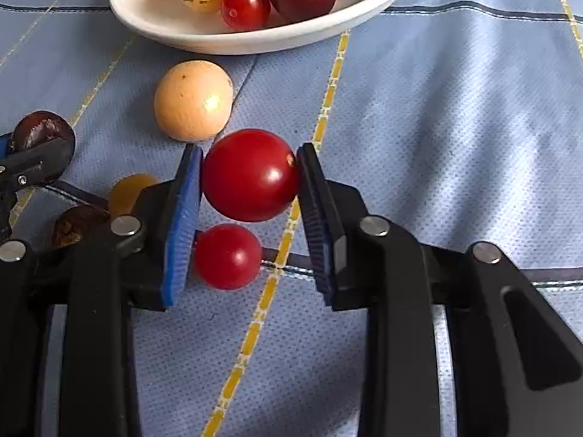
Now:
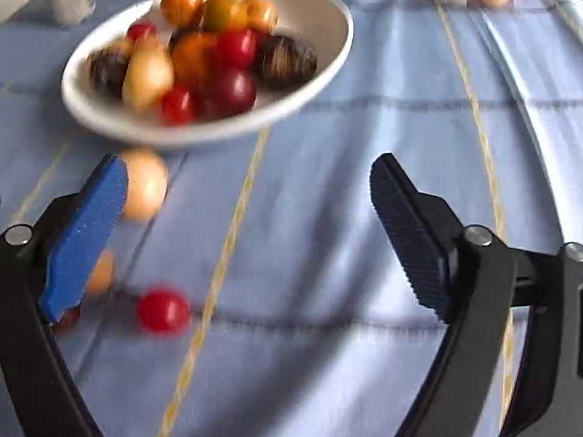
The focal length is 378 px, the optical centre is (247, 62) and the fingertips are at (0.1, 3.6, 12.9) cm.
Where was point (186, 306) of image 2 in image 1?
[257, 251]
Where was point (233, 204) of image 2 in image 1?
[313, 118]
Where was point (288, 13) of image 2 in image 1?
out of view
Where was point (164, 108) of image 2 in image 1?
[227, 9]
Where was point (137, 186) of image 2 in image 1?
[198, 102]
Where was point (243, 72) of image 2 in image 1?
out of view
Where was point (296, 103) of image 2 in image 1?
[380, 3]
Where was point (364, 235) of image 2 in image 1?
[472, 160]
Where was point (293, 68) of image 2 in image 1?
out of view
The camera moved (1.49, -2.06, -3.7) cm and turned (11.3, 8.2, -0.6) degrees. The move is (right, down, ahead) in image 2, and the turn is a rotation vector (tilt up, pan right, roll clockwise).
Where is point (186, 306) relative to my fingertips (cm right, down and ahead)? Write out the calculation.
Match in image 1: (257, 251)
Lens distortion: too large to triangulate
Depth by eye ≈ 15.2 cm
Right of the camera ≈ -2.9 cm
Down from the camera ≈ 11.7 cm
From the fingertips = (right, down, depth) - fingertips = (-2.9, 11.7, 15.2) - (0.1, 3.6, 12.9) = (-3.0, 8.1, 2.3) cm
Would closing now pinch that exact spot? no
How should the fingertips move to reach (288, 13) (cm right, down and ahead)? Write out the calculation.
Match in image 1: out of view, so can't triangulate
Depth by eye ≈ 38.1 cm
Right of the camera = (x - centre x) * depth / focal length = (288 - 247) * 38.1 / 378 = 4.1 cm
Down from the camera = (y - centre y) * depth / focal length = (13 - 62) * 38.1 / 378 = -4.9 cm
From the fingertips = (right, down, depth) - fingertips = (4.1, -4.9, 38.1) - (0.1, 3.6, 12.9) = (4.0, -8.5, 25.2) cm
Would closing now pinch that exact spot? no
